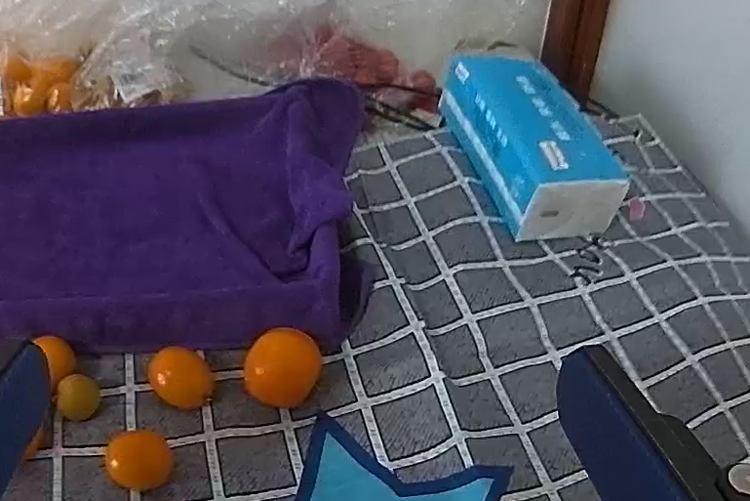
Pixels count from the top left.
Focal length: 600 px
**Question:** Looking at the orange at column 283, row 361, how wide is it?
**Answer:** 3.9 cm

**Question:** Of the two, the blue tissue pack and the orange at column 283, row 361, which one is farther back?
**Answer:** the blue tissue pack

**Question:** Tell me how far into the scene the towel sits, measured from the camera.
**Answer:** 41.1 cm

**Question:** What's the length of the vector from the orange at column 283, row 361 to the towel at column 175, row 225?
**Answer:** 15.4 cm

